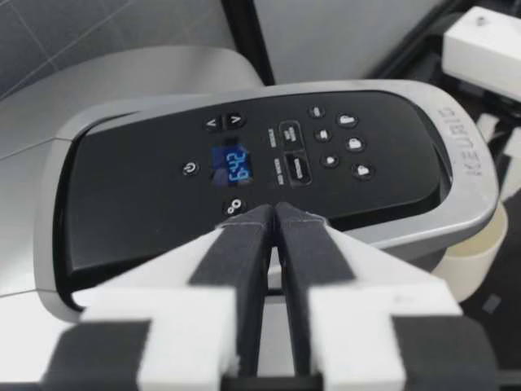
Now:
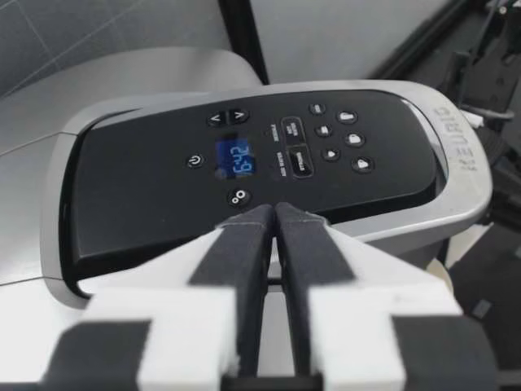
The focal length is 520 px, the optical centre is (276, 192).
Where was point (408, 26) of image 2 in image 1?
[416, 14]
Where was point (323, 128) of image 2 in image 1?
[322, 132]
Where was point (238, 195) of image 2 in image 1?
[234, 205]
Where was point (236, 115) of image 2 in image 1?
[232, 119]
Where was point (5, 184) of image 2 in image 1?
[0, 192]
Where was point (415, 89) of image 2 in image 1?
[420, 88]
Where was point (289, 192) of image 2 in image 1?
[286, 201]
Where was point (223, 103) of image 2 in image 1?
[220, 107]
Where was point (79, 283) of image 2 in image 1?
[73, 295]
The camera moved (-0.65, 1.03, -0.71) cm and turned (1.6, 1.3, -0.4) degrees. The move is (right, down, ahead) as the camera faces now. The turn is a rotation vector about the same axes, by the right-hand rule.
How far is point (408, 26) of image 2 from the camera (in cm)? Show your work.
In image 1: (416, 14)
Lens distortion: small
With the camera's turn undone = (416, 14) rotated by (-1.6, -1.3, 0.4) degrees = (403, 32)
Disparity in y = 32 - 26 = 6 px, too small to triangulate
Depth ≈ 64.7 cm
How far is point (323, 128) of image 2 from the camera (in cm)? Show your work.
In image 1: (322, 132)
Lens distortion: small
With the camera's turn undone = (322, 132) rotated by (-1.6, -1.3, 0.4) degrees = (310, 147)
Disparity in y = 147 - 128 = 19 px
Pixels from centre = 147 - 192 = -45 px
Depth = (focal length * move down - pixels from centre * move ahead) / disparity = (520 * 1.03 - (-45) * (-0.71)) / 19 = (535.6 - 31.95) / 19 = 503.65 / 19 = 26.5 cm
